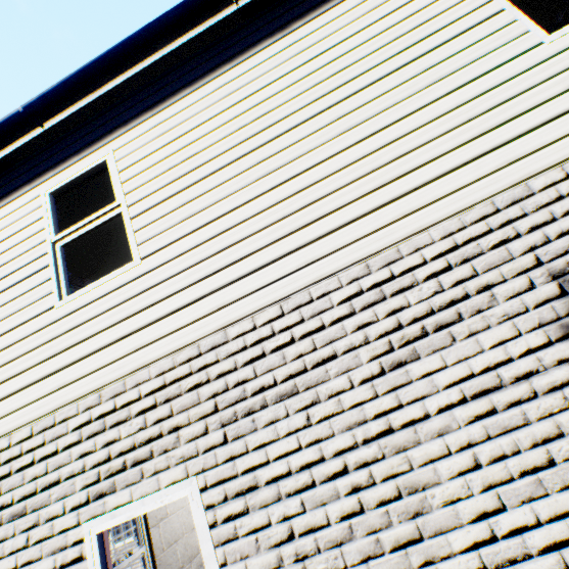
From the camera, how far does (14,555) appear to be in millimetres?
2680

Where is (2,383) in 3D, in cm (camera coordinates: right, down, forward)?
(-279, 98, 319)

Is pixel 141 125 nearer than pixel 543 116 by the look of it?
No

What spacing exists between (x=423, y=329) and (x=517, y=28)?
274cm

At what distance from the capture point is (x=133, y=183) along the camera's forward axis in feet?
11.4

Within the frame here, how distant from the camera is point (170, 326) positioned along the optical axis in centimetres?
288

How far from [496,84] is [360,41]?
1.35 metres

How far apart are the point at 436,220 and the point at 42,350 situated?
3.79 m

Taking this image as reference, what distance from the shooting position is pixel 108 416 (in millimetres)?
2799

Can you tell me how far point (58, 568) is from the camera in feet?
8.40

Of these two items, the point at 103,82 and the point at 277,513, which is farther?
the point at 103,82

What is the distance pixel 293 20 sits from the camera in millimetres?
3504

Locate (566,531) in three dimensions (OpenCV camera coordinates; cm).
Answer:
(156, 137, 189)

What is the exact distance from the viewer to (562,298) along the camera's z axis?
2.19 metres

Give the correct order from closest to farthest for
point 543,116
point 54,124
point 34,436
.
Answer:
point 543,116 < point 34,436 < point 54,124

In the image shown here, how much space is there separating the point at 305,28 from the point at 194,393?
3830 mm

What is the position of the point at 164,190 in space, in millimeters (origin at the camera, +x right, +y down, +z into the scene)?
(-1238, -974, 3324)

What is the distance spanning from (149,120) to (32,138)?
5.15 feet

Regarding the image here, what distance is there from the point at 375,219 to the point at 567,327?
1433 mm

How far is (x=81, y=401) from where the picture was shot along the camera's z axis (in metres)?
2.91

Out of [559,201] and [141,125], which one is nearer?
[559,201]

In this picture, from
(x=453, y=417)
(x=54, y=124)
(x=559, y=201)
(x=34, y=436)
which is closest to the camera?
(x=453, y=417)

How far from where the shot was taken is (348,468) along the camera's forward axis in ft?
7.35
